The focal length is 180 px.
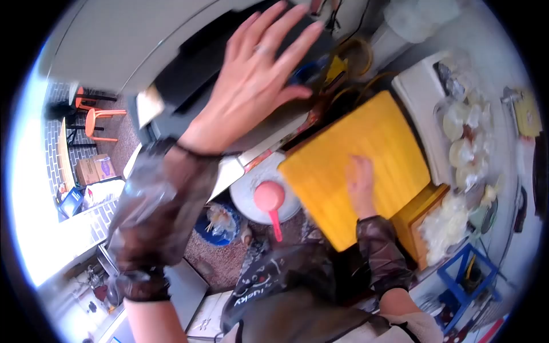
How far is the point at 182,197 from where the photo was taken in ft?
0.619

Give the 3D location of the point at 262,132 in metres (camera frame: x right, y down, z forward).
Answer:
(-0.065, -0.160, 0.641)

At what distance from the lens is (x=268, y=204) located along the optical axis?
85.0cm

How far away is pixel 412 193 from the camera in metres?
0.477

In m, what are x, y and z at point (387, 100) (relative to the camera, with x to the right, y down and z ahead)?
(0.338, -0.238, 0.440)

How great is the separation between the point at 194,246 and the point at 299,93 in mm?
1594

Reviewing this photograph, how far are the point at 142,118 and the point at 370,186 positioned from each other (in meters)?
0.490

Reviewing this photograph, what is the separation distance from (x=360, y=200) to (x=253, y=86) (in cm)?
35.0

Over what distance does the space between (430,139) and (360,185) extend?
1.254ft

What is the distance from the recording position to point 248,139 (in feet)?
2.083

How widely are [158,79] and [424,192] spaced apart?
35.35 inches

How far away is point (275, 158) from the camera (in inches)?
34.03

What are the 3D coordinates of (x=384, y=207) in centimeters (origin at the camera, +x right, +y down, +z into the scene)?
(34.8, 10.4, 50.2)

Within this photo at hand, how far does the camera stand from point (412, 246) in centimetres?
55.9

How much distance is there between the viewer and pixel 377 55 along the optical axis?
45.8 centimetres

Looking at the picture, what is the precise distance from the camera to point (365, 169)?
0.371 m

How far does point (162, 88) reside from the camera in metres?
0.200

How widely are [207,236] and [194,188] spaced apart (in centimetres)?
97.2
